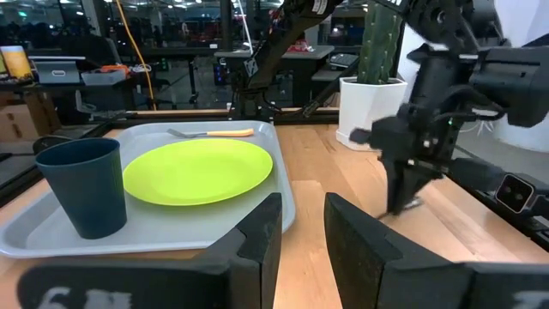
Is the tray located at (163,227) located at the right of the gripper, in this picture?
No.
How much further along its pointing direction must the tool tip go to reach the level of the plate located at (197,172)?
The plate located at (197,172) is 354 mm ahead.
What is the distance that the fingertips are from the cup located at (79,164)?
Something like 277 mm.
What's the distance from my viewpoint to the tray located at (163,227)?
I'd estimate 354 mm.
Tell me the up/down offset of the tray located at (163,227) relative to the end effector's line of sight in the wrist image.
It's 150 mm down.
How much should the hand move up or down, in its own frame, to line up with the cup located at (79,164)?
In gripper coordinates, the vertical correction needed to align with the cup located at (79,164) is 49 mm down.
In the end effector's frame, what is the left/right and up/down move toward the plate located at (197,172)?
It's 151 mm to the left and 136 mm down.
